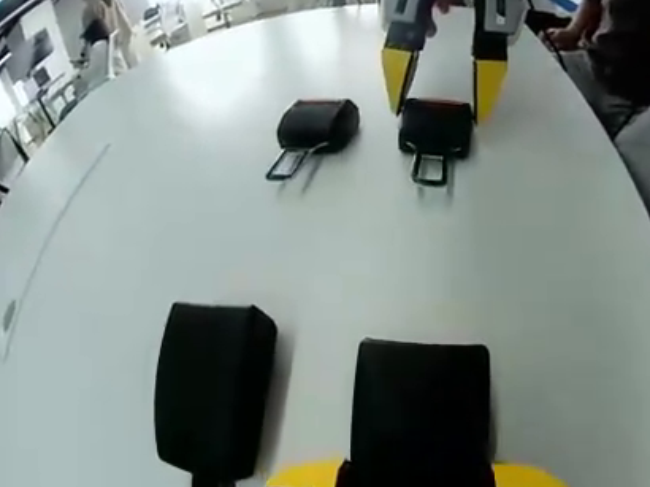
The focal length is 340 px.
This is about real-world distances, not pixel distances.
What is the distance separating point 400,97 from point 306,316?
158 millimetres

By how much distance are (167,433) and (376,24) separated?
53.4 centimetres

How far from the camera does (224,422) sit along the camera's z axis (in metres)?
0.113

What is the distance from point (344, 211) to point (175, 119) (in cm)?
25.5

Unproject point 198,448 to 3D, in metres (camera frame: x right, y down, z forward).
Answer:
(-0.056, 0.077, 0.111)

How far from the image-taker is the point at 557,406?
0.105m

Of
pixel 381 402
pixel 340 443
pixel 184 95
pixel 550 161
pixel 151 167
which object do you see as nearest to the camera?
pixel 381 402

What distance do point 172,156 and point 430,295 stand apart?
0.819ft

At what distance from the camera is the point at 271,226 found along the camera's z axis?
195mm

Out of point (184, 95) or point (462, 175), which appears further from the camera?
point (184, 95)

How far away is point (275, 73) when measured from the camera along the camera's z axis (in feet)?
1.131

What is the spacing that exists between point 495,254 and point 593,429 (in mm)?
102

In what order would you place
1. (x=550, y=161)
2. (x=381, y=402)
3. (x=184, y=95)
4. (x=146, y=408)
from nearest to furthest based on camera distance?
(x=381, y=402) → (x=146, y=408) → (x=550, y=161) → (x=184, y=95)

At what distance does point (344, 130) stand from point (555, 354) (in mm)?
192

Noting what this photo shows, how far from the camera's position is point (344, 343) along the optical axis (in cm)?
14.4

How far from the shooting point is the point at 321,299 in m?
0.160

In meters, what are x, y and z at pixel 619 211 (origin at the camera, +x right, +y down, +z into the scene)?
(0.190, -0.031, 0.160)

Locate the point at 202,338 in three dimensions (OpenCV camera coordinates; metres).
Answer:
(-0.052, 0.036, 0.129)

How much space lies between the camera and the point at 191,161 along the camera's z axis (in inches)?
10.25

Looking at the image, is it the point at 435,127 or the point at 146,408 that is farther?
the point at 435,127

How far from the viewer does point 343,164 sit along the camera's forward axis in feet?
0.716

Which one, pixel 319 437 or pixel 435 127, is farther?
pixel 435 127

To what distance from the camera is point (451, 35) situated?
0.375 meters
